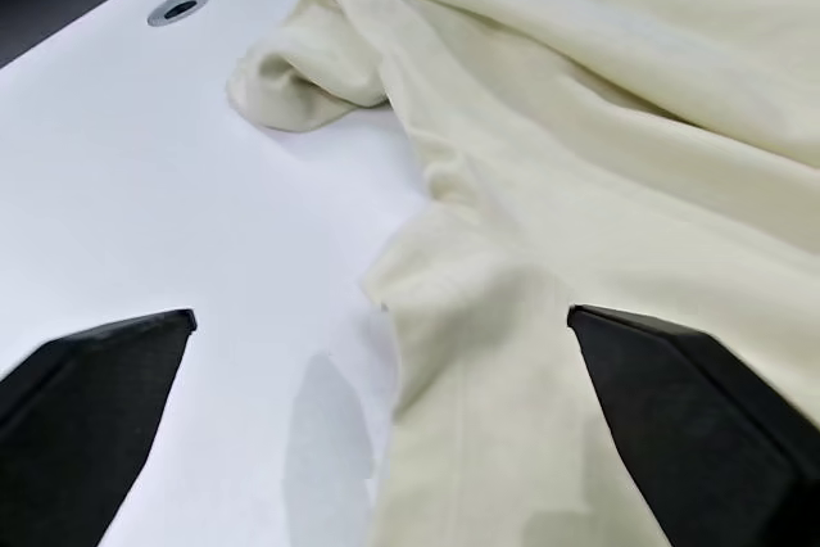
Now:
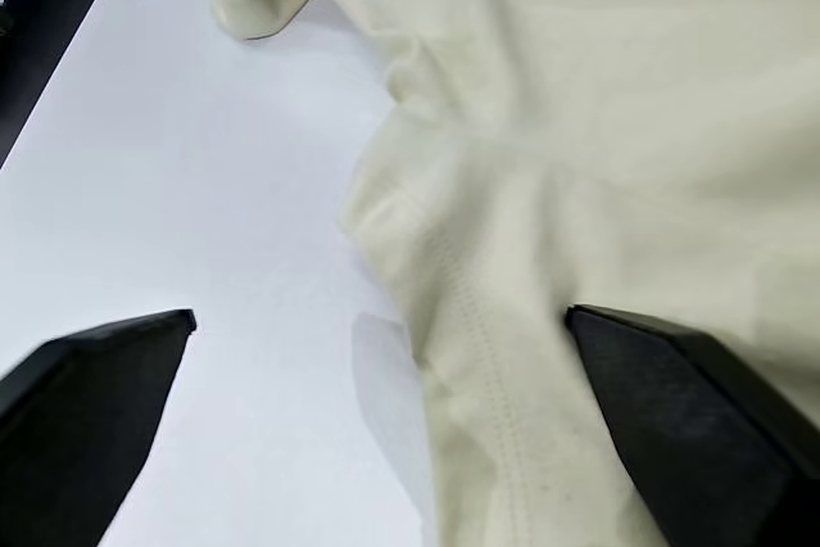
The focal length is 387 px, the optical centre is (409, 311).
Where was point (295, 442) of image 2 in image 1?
out of view
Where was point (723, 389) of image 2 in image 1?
on the gripper
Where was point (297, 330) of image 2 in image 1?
out of view
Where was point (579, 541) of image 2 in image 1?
out of view
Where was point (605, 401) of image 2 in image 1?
on the gripper
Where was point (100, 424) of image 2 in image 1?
on the gripper
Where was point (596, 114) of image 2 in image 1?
hidden
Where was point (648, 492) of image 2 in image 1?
on the gripper
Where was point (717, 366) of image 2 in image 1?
on the gripper
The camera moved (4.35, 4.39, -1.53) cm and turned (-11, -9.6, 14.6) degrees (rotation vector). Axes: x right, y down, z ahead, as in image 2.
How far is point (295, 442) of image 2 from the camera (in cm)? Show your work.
In image 1: out of view, so can't triangulate
Estimated depth ≈ 13.2 cm
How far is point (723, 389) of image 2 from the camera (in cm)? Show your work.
In image 1: it moves with the camera, so can't triangulate
Estimated depth ≈ 5.6 cm
